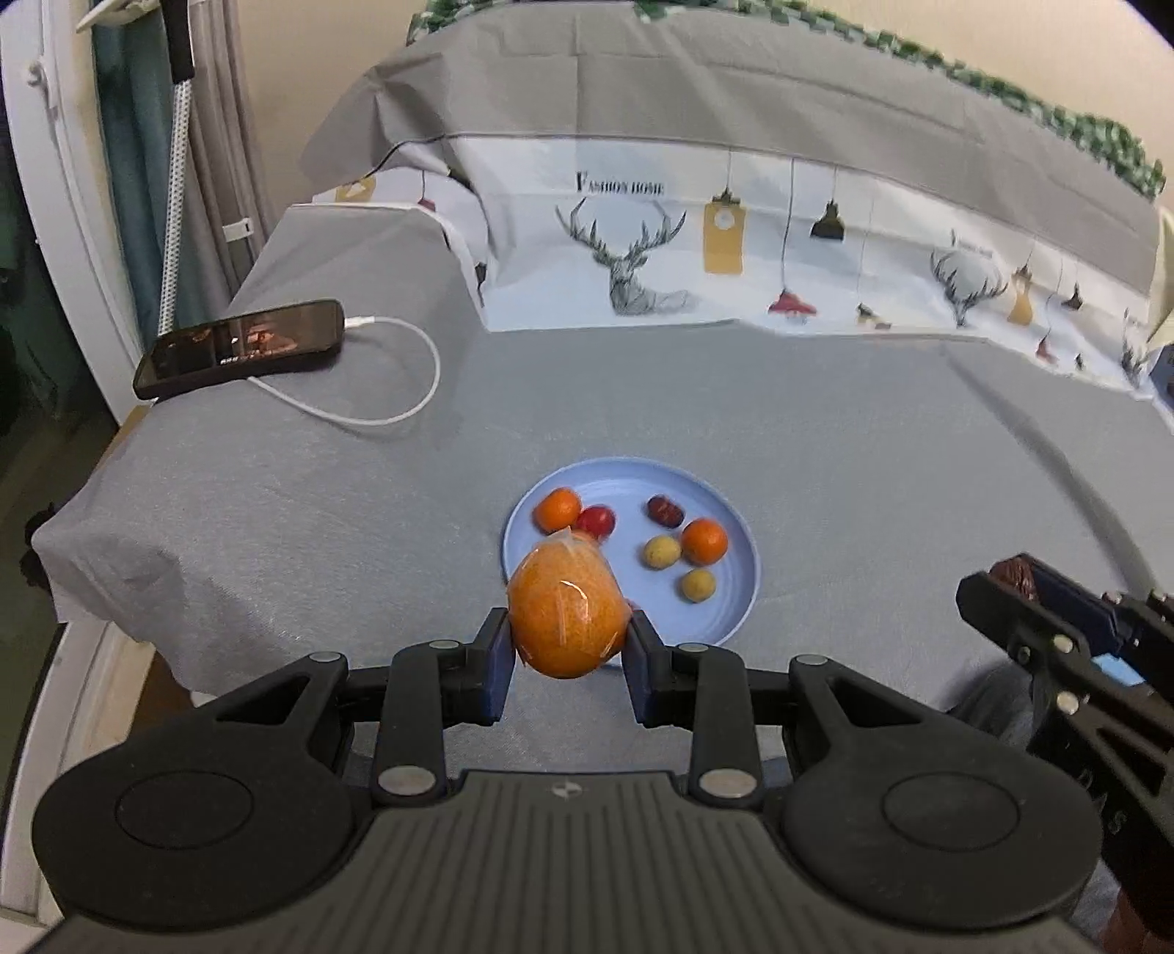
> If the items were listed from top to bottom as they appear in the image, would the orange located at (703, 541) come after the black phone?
Yes
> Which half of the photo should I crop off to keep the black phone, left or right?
Right
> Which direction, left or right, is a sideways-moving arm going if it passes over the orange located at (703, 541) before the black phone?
Left
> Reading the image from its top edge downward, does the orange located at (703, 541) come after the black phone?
Yes
